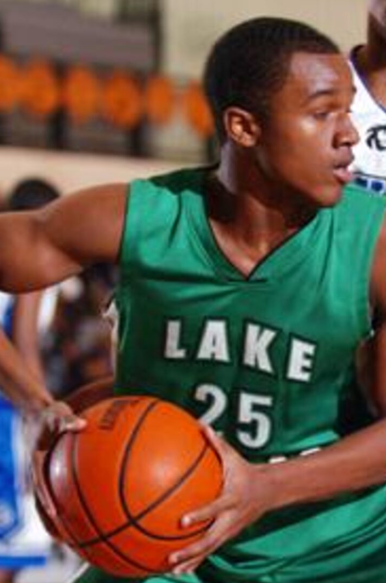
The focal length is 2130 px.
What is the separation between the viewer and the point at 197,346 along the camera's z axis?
360 cm

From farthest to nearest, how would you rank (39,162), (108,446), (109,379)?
1. (39,162)
2. (109,379)
3. (108,446)

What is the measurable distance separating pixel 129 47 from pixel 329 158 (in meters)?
15.8

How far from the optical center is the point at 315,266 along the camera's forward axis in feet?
11.7

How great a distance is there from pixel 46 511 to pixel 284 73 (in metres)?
0.82

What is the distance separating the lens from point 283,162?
11.6ft

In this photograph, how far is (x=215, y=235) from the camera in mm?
3650

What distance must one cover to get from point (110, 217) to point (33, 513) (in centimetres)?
395

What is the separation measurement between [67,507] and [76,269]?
1.62 feet

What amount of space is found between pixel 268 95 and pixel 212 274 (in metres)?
0.32

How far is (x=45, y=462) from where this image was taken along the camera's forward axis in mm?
3387

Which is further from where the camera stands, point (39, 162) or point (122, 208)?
point (39, 162)

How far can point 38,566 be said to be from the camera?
7419 millimetres

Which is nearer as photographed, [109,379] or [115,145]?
[109,379]

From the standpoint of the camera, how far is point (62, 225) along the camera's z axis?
3629mm

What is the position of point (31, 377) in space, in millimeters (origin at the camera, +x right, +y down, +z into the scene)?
(-274, 146, 3618)

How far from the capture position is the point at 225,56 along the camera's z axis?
3.61 meters

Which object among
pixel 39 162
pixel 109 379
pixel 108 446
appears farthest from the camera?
pixel 39 162

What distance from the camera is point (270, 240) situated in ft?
11.9

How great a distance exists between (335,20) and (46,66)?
2519mm

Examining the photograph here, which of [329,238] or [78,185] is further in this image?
[78,185]

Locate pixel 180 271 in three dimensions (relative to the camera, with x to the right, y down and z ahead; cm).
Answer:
(-2, -3, 361)

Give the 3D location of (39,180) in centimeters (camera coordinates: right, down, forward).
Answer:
(-54, -39, 747)
